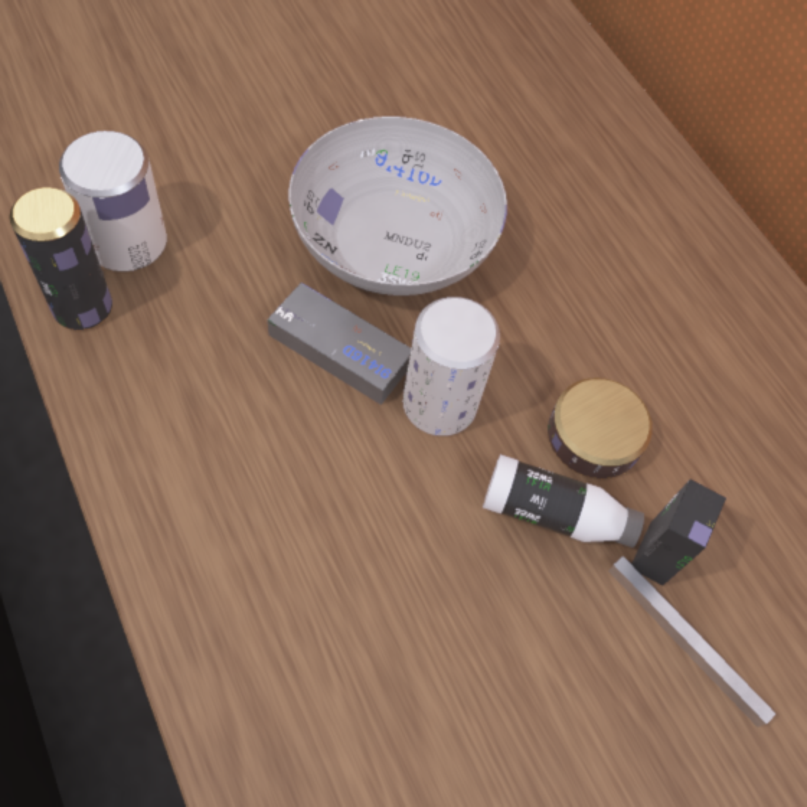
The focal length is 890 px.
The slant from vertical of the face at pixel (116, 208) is 0 degrees.
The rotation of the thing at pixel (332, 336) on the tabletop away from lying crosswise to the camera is 33 degrees.
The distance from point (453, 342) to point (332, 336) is 0.15 meters.
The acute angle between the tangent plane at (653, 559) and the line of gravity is 0 degrees.
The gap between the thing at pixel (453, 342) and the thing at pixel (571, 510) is 0.04 meters.
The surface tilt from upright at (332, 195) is 49 degrees.
